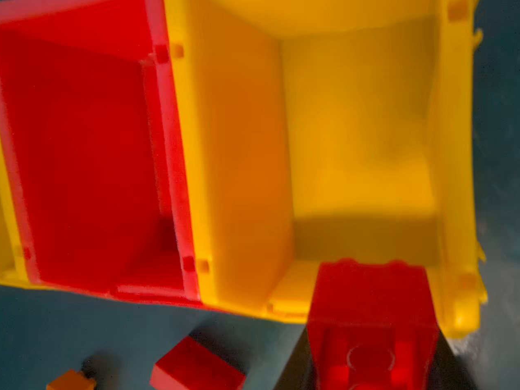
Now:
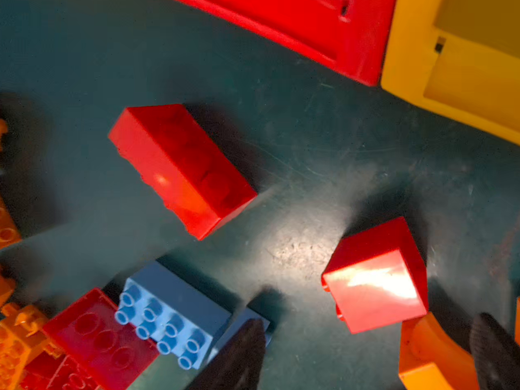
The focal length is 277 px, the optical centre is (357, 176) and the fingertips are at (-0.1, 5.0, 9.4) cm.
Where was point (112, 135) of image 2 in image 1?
[151, 381]
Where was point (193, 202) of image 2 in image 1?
out of view
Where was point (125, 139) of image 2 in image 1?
[158, 381]
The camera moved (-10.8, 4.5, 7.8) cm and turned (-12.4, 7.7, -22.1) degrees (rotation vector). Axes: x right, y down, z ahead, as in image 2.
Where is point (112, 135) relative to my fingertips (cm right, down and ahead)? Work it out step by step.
Same point in image 1: (151, 381)
Lens distortion: small, but non-square pixels can throw off triangulation
Estimated depth ≈ 12.9 cm
Right of the camera = (x - centre x) × depth / focal length = (112 - 357) × 12.9 / 277 = -11.4 cm
Down from the camera = (y - centre y) × depth / focal length = (135 - 176) × 12.9 / 277 = -1.9 cm
Offset = (right, down, depth) - fingertips = (-11.4, -1.9, 12.9) - (-0.1, 5.0, 9.4) = (-11.3, -6.9, 3.5) cm
Between the fingers? no
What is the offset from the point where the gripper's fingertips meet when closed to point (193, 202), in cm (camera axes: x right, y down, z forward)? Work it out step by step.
Same point in image 1: out of view, so can't triangulate
Estimated depth ≈ 12.8 cm
Right of the camera = (x - centre x) × depth / focal length = (193 - 357) × 12.8 / 277 = -7.6 cm
Down from the camera = (y - centre y) × depth / focal length = (202 - 176) × 12.8 / 277 = 1.2 cm
Offset = (right, down, depth) - fingertips = (-7.6, 1.2, 12.8) - (-0.1, 5.0, 9.4) = (-7.5, -3.8, 3.4) cm
Between the fingers? no
